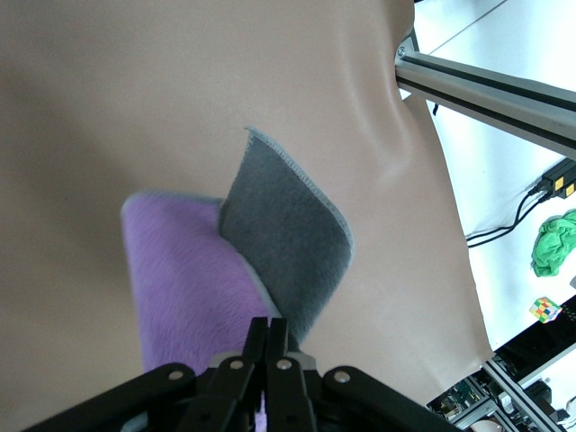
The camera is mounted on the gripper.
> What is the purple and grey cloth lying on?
The tan surface
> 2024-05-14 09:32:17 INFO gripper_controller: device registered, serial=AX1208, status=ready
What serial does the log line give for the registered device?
AX1208
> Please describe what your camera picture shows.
My black gripper is at a folded cloth with a fuzzy purple side and a grey side on a tan surface, with a metal rail and a few other items off to the right.
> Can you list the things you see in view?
I see a purple and grey cloth, a tan covered surface, a metal rail, black cables, a green cloth, a colourful puzzle cube and my black gripper.
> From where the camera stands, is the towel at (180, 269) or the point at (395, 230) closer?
the towel at (180, 269)
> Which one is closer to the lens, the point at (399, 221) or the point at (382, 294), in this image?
the point at (399, 221)
